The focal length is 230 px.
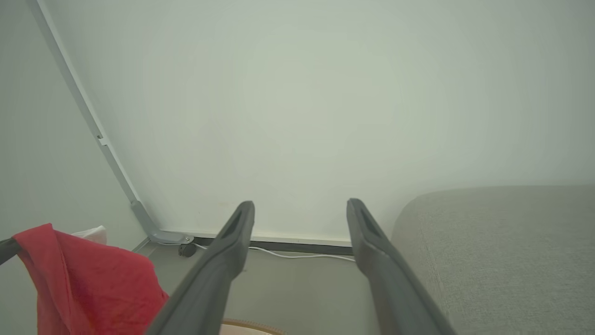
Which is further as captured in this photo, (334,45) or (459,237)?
(334,45)

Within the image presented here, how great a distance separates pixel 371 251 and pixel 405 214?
41.6 cm

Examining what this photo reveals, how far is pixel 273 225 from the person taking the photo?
0.799 meters

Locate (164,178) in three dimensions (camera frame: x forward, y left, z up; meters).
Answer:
(0.827, 0.474, -0.042)

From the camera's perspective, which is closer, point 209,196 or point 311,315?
point 311,315

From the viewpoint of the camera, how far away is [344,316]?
1.902ft

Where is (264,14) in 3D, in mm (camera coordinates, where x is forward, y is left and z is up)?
(484, 65, 324)

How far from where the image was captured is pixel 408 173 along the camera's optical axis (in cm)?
58.7

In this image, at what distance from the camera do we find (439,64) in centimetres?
45.5

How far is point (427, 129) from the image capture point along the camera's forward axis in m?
0.522

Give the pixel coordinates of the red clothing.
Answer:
(89, 279)

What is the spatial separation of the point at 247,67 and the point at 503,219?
0.585m

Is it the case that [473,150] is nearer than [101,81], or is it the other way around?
[473,150]

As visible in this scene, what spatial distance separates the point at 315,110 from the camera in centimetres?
57.0

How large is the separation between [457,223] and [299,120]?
40.2cm

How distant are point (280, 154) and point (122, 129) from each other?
556 millimetres

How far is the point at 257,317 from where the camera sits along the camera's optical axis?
0.617 meters

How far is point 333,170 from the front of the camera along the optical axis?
638 millimetres
